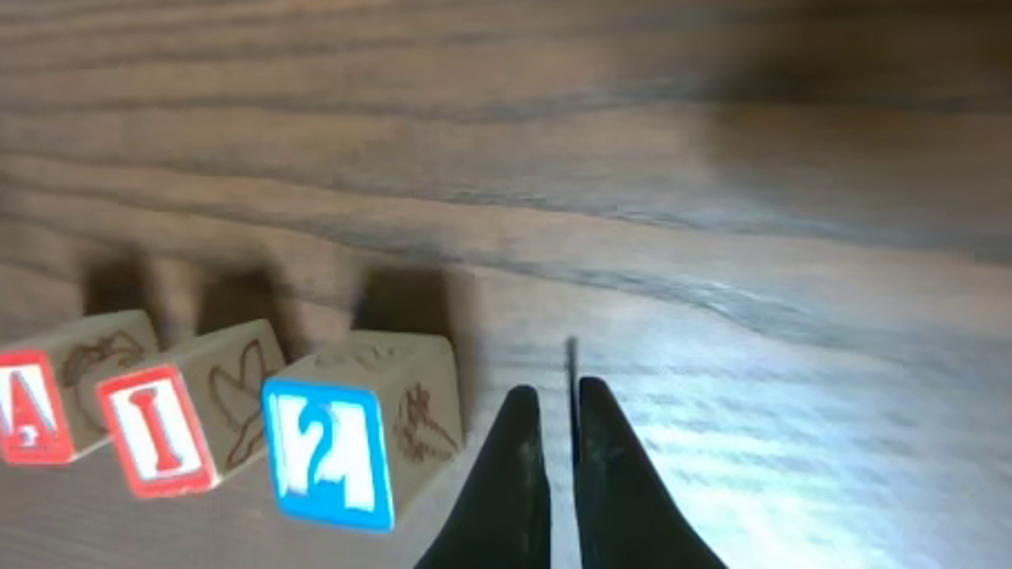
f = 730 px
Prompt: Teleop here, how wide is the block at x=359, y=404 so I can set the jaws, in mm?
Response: 41 mm

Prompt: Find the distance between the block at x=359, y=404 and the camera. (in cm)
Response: 14.1 cm

